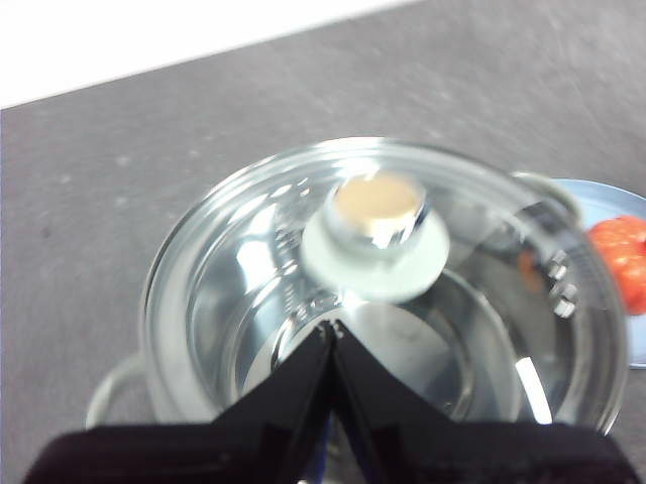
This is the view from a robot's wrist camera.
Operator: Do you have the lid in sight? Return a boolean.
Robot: true
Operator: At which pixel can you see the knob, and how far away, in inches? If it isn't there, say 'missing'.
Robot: <375, 214>, 7.8 inches
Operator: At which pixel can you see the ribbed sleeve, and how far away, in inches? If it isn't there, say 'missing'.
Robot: missing
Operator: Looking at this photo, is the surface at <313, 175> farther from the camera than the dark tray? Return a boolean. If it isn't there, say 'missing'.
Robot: missing
